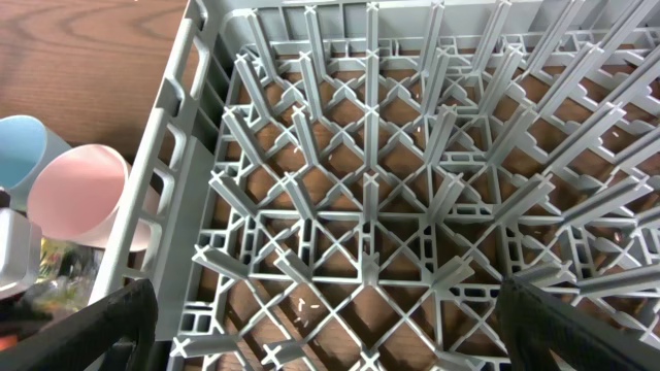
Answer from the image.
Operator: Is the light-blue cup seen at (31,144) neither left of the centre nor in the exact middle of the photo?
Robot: No
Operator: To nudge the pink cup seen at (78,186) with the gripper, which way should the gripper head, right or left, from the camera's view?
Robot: Left
